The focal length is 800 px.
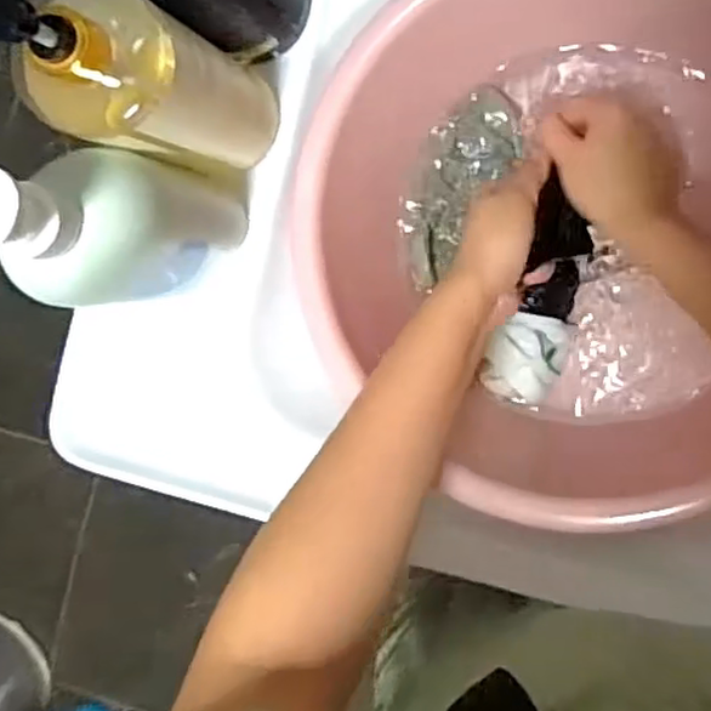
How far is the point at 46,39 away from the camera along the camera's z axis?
1.178 feet

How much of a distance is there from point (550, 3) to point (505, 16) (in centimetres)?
3.4

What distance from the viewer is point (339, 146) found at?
50.2cm

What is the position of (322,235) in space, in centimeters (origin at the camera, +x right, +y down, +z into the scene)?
(-1.8, -7.7, 50.9)

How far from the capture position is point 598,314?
0.56 m

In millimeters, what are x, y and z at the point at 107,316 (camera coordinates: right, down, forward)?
(-163, -30, 570)

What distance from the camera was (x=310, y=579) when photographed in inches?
14.31

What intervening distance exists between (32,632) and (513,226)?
141.6 centimetres

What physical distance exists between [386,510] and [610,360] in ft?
0.82

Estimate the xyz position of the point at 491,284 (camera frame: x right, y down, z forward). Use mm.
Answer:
(74, -39, 419)

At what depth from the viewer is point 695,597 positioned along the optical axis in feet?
1.79

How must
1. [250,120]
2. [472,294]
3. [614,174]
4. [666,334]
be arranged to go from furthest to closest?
[666,334], [250,120], [614,174], [472,294]

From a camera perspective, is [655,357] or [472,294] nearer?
[472,294]

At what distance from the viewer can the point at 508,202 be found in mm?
437

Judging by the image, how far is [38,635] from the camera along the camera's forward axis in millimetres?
1574

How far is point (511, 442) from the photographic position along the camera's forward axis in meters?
0.59

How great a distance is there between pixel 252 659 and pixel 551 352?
0.30 meters

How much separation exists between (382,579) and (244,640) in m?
0.07

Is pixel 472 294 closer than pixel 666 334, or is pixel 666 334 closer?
pixel 472 294

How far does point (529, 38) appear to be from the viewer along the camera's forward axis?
56.0 cm

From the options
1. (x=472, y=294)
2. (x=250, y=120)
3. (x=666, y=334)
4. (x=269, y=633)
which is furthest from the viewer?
(x=666, y=334)

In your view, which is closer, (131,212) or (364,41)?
(131,212)

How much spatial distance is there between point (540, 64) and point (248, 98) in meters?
0.22
